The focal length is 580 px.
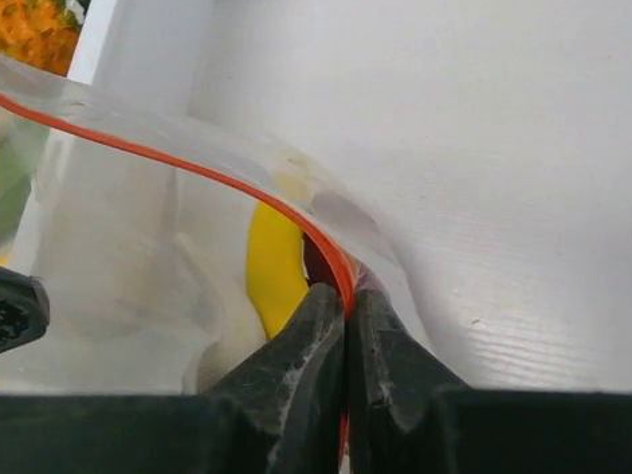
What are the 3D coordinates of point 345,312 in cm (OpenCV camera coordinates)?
(0.7, 1.7, 12.8)

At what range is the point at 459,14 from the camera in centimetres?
44.8

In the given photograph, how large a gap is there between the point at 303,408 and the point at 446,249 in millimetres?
331

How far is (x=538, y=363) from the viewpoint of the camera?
353 millimetres

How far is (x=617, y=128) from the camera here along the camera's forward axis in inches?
14.82

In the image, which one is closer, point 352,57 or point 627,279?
point 627,279

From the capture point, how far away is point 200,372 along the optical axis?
42.9 centimetres

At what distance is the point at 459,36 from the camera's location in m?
0.442

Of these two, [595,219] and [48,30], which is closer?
[595,219]

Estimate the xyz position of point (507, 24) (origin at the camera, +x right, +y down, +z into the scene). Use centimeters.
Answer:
(14.7, -16.2, 43.0)

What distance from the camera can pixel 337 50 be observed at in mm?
480

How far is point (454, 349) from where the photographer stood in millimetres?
374

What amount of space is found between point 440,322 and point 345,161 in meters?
0.144

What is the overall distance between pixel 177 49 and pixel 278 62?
3.27 inches

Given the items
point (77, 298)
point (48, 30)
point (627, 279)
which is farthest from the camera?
point (48, 30)

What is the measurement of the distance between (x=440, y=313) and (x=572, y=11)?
9.66 inches

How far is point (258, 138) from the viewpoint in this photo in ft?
1.577

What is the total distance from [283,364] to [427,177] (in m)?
0.339

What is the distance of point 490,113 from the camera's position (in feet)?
1.358

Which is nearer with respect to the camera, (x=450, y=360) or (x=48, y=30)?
(x=450, y=360)

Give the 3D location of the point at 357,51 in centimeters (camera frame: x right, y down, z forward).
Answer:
(3.5, -15.2, 47.2)

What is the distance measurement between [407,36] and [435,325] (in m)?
0.233

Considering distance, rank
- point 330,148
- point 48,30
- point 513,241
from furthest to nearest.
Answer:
point 48,30
point 330,148
point 513,241
